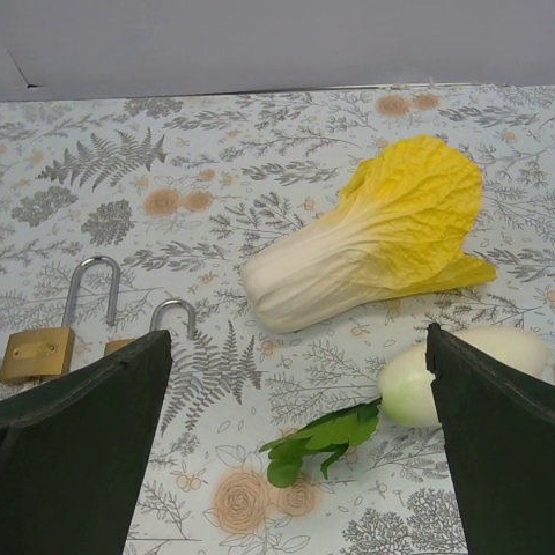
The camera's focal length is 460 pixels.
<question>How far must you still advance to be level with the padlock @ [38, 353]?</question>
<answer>12.3 centimeters</answer>
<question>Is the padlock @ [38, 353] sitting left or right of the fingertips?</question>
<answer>left</answer>
